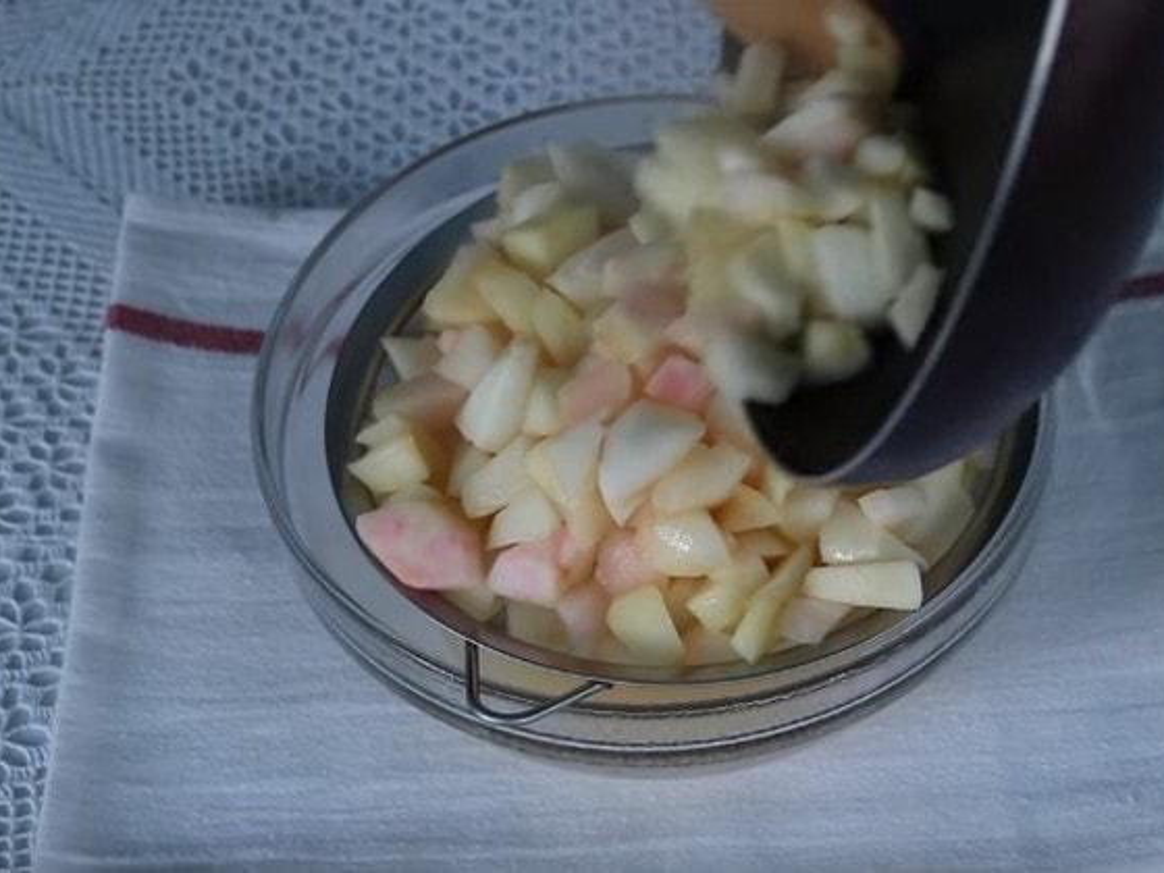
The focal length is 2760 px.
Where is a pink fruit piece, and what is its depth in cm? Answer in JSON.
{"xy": [425, 545], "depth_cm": 84.9}
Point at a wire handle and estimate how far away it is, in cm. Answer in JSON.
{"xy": [518, 713], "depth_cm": 82.1}
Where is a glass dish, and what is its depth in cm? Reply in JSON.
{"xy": [489, 657], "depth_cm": 84.6}
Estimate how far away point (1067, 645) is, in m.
0.91
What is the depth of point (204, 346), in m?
1.00
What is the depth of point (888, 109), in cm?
79.8
